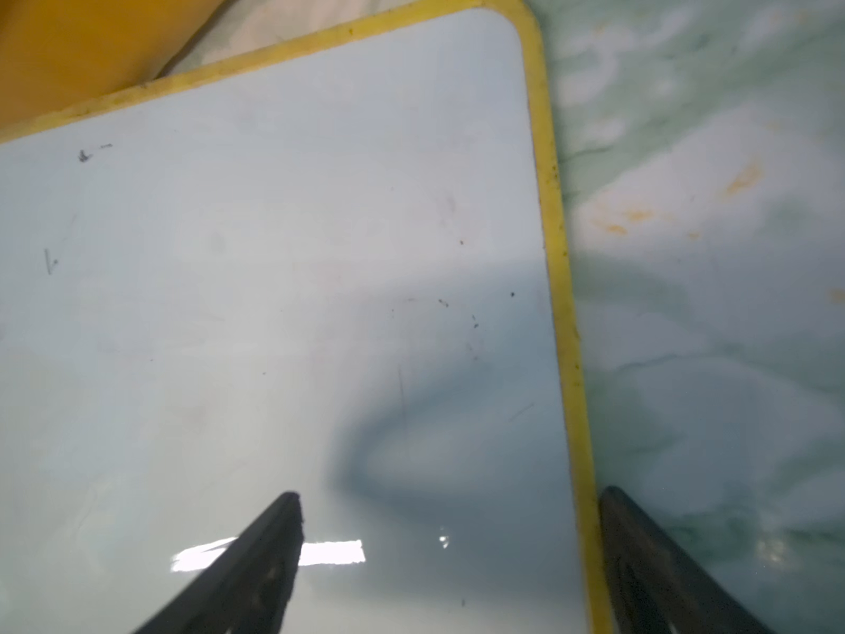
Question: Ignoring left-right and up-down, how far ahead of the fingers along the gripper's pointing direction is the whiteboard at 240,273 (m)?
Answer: About 0.052 m.

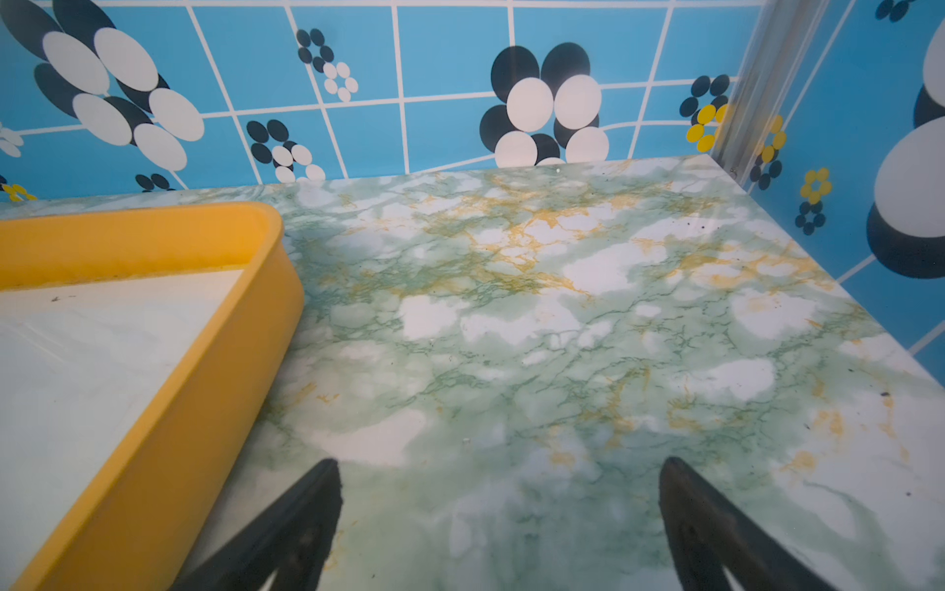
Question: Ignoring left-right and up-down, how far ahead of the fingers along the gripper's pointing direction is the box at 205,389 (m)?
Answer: About 0.047 m.

